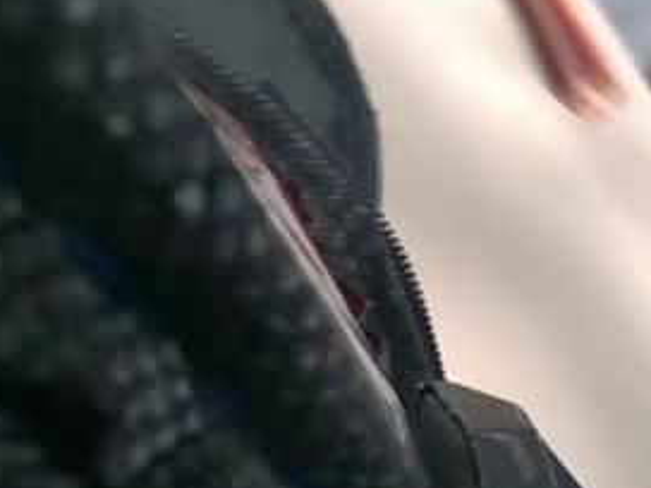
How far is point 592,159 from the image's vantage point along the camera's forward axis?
44.4 centimetres

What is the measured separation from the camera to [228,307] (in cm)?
7.0

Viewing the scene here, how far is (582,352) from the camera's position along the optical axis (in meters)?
0.312

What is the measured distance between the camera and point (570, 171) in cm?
40.8

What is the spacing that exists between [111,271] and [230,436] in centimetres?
1.6

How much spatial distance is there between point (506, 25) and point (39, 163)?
41.6 centimetres

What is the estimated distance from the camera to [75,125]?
61 millimetres

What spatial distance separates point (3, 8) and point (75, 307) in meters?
0.020

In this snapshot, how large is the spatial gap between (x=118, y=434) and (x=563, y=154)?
0.369 metres

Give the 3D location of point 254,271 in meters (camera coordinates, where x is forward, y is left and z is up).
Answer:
(0.071, 0.005, -0.002)

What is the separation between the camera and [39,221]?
0.063 meters

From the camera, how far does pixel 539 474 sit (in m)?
0.078

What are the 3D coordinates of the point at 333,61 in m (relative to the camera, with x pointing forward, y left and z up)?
(0.272, -0.002, 0.051)

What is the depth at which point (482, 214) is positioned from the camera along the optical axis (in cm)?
31.4

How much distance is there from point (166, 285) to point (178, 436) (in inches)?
0.45

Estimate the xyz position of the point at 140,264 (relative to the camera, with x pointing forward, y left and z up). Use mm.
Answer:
(67, 13, -2)

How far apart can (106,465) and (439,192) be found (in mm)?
241

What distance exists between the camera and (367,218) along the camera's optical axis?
120 millimetres
